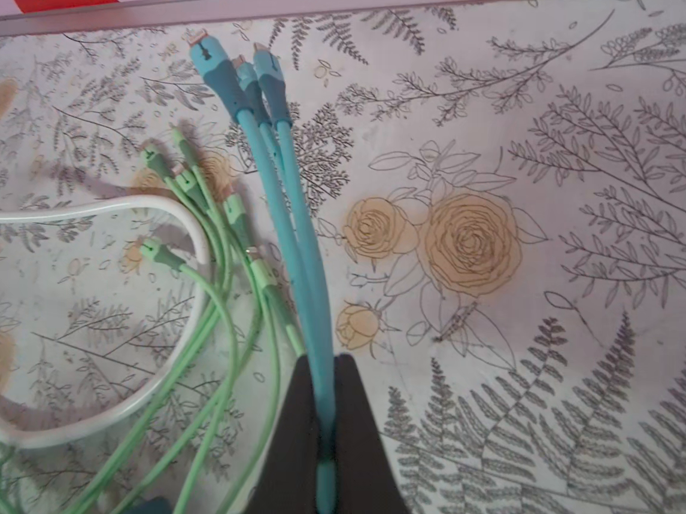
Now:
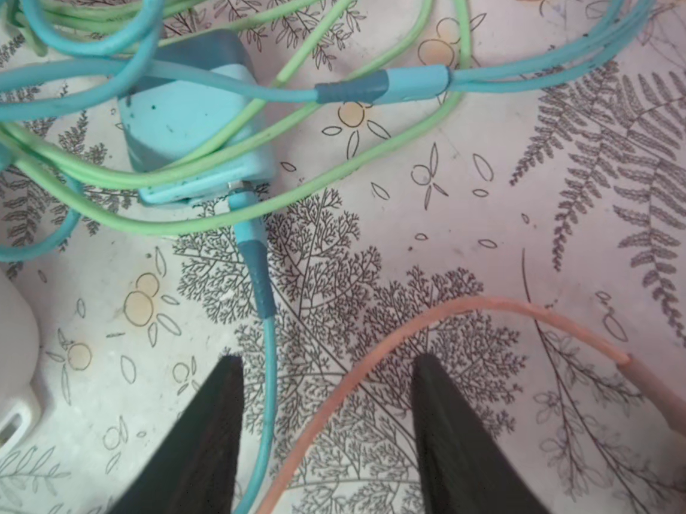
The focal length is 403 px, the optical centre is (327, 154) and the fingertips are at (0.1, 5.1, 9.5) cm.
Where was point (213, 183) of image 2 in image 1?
out of view
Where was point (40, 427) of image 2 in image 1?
out of view
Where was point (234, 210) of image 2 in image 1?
out of view
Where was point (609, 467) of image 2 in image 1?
out of view
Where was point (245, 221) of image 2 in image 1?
out of view
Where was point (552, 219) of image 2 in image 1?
out of view
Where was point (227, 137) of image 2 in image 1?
out of view
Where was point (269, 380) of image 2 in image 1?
out of view
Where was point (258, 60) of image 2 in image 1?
[172, 487]
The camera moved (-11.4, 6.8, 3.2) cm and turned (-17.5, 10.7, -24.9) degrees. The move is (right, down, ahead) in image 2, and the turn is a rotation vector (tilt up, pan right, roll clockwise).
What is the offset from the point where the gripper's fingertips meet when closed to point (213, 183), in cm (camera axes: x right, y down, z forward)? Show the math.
In image 1: out of view, so can't triangulate
Depth by eye ≈ 12.0 cm
Right of the camera = (x - centre x) × depth / focal length = (213 - 327) × 12.0 / 403 = -3.4 cm
Down from the camera = (y - centre y) × depth / focal length = (183 - 154) × 12.0 / 403 = 0.9 cm
From the fingertips = (right, down, depth) - fingertips = (-3.4, 0.9, 12.0) - (0.1, 5.1, 9.5) = (-3.5, -4.2, 2.5) cm
Between the fingers? no
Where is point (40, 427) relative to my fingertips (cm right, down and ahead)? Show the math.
In image 1: out of view, so can't triangulate
Depth by eye ≈ 13.4 cm
Right of the camera ≈ -9.6 cm
Down from the camera ≈ 8.5 cm
From the fingertips = (right, down, depth) - fingertips = (-9.6, 8.5, 13.4) - (0.1, 5.1, 9.5) = (-9.7, 3.4, 3.9) cm
Between the fingers? no
